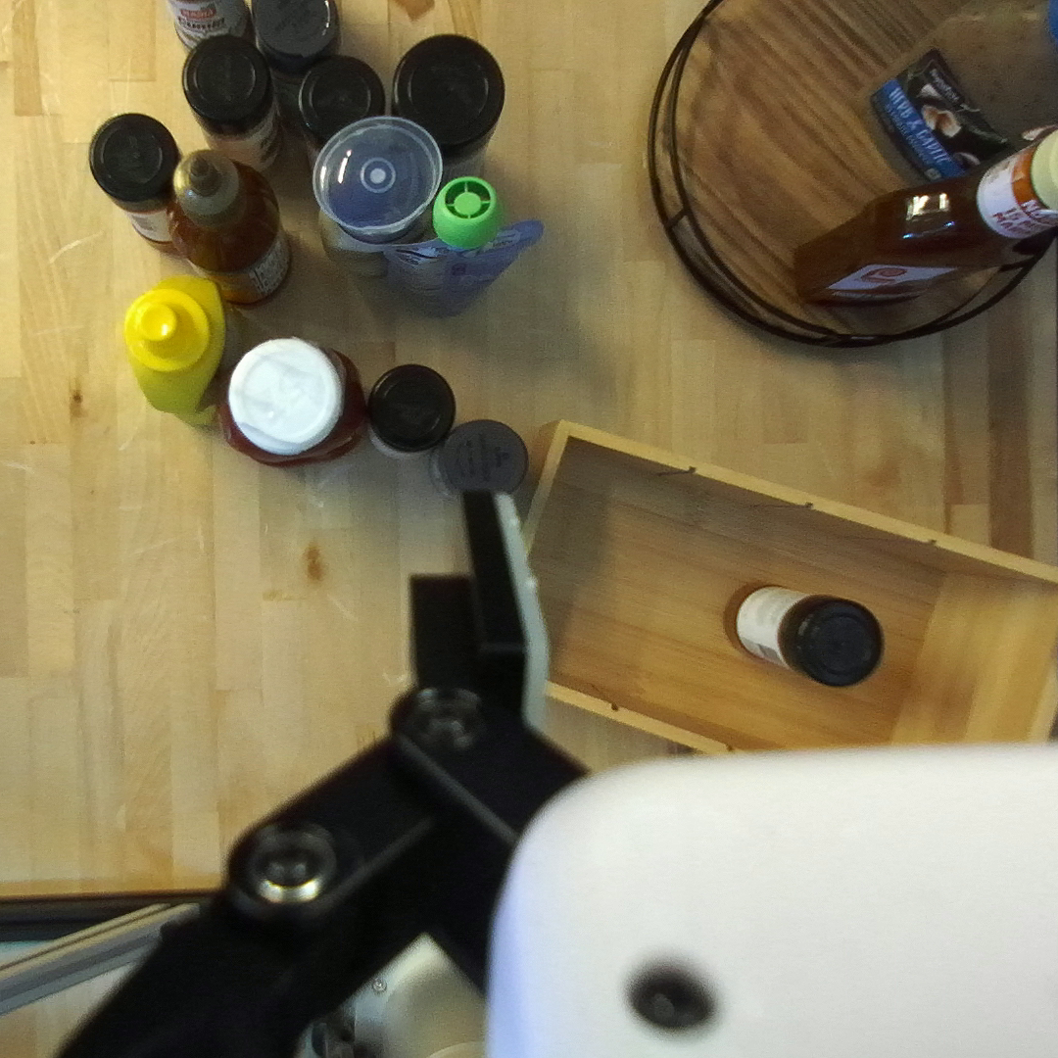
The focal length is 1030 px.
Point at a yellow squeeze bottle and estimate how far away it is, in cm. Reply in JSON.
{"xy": [177, 313], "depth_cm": 47.8}
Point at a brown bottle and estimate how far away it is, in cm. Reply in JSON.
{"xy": [229, 236], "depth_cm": 49.7}
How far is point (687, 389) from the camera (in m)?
0.629
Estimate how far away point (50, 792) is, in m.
0.625
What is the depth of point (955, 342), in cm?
63.1
